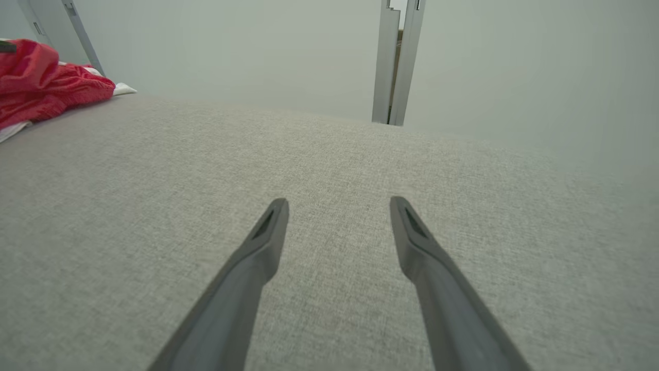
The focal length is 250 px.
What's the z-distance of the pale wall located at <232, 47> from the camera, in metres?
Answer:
about 0.639 m
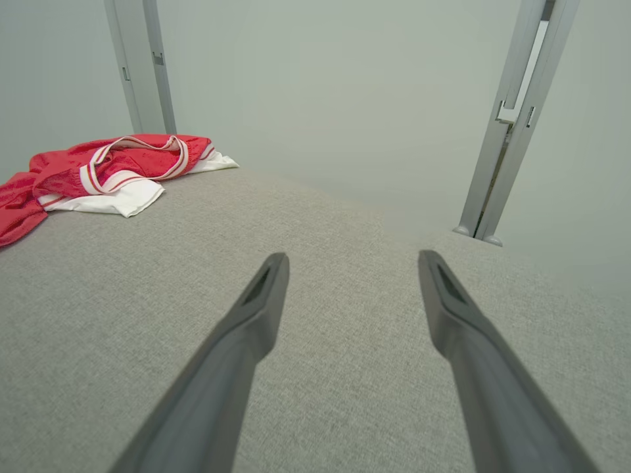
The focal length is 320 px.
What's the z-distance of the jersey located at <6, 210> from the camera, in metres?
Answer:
about 0.376 m
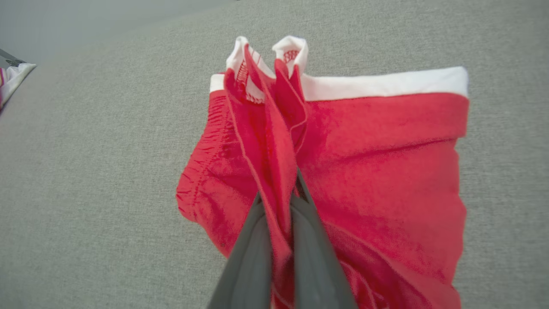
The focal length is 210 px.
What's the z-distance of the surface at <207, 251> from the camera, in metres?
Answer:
about 0.168 m
